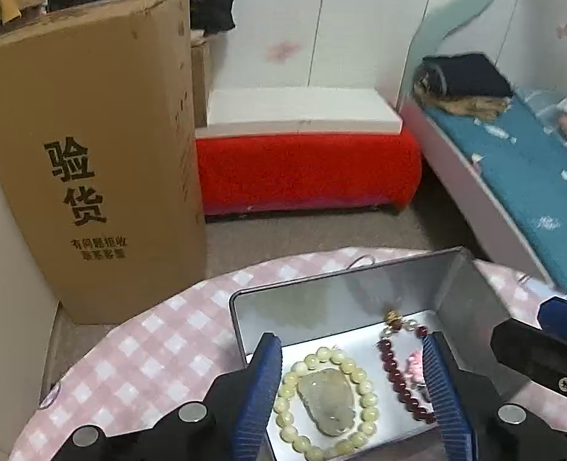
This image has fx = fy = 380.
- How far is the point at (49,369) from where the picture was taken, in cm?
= 89.3
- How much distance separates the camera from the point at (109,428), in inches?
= 7.6
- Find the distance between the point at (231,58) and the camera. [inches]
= 51.5
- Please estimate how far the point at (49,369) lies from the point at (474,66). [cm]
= 172.7
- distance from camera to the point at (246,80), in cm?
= 137.7
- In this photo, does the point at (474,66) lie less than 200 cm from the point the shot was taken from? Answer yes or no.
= yes
